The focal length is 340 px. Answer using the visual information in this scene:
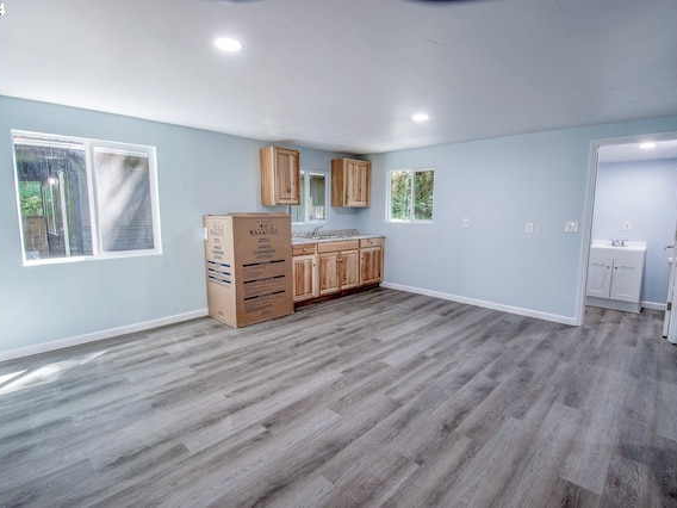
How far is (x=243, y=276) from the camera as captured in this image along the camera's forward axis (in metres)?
4.03

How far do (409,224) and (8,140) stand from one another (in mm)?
4962

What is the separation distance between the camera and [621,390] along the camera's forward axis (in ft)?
8.96

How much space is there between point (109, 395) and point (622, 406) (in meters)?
3.81

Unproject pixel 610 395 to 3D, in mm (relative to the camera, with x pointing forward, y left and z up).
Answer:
(2659, -2088, -1084)

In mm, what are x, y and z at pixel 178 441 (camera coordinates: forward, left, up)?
(2061, 977, -1143)

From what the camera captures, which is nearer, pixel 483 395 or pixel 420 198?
pixel 483 395

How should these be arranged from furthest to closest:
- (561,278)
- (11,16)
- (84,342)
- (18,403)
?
(561,278)
(84,342)
(18,403)
(11,16)

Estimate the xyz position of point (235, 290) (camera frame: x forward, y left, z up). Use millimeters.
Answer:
(3973, 1208, -426)

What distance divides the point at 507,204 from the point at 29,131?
5356 mm

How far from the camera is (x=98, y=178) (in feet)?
11.5

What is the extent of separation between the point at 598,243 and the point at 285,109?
5.15m

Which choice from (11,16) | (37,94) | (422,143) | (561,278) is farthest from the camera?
(422,143)

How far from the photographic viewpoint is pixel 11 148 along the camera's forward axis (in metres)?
2.98

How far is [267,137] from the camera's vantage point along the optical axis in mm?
4651

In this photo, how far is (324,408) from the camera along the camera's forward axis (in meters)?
2.42

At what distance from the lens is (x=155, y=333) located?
3809 mm

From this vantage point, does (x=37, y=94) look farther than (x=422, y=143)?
No

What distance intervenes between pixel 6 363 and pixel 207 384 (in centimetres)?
197

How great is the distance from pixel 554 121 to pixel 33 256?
18.0 feet

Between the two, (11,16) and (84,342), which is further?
(84,342)

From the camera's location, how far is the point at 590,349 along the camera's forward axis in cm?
352

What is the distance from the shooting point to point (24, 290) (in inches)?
123
